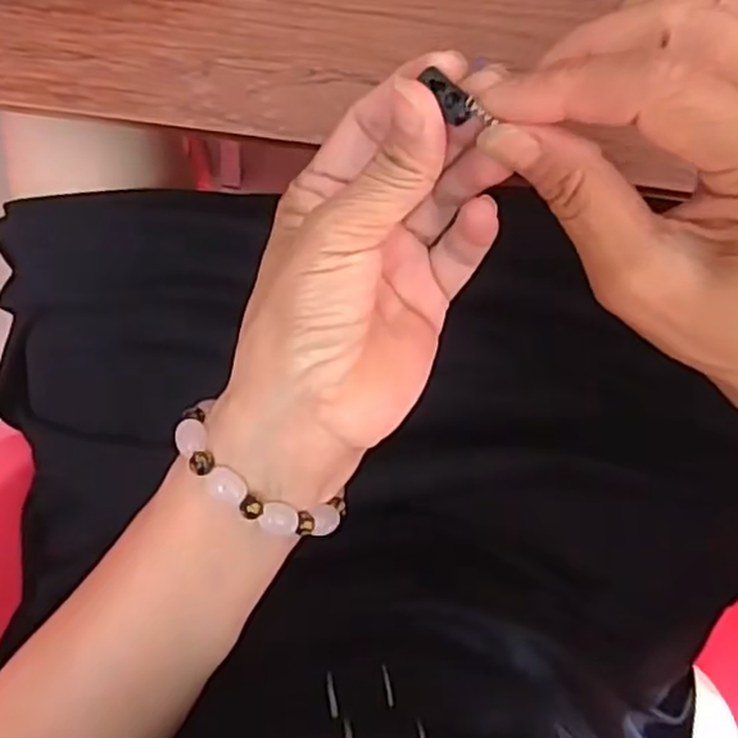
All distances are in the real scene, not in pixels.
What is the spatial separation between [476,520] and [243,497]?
0.200 metres

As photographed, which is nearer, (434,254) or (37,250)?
(434,254)

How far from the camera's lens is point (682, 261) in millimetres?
214

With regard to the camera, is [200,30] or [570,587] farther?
[570,587]

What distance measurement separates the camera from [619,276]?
0.220 m

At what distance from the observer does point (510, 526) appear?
42.6 centimetres

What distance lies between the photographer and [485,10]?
30.6cm

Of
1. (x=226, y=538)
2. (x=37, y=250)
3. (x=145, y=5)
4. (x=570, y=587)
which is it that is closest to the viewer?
(x=226, y=538)

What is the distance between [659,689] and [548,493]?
0.471ft

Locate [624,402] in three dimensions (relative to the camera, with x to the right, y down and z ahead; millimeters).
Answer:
(135, 17, 416)

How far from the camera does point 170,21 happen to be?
29.8 centimetres

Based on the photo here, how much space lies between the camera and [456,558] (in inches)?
16.65

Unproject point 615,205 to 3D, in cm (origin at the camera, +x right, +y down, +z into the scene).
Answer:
(6.9, -4.6, 21.7)

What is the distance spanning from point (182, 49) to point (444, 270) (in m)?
0.137

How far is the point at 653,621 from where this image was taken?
442mm

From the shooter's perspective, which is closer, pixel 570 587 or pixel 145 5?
pixel 145 5

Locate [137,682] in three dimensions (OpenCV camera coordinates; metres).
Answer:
(-0.083, 0.112, 0.287)

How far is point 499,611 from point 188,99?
0.985 feet

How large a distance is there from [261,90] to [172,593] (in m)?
0.192

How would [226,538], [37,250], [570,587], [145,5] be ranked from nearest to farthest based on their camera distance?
[226,538] < [145,5] < [37,250] < [570,587]

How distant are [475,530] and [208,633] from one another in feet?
0.587

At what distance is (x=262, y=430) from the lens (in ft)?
0.814

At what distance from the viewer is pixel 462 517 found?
0.424 m
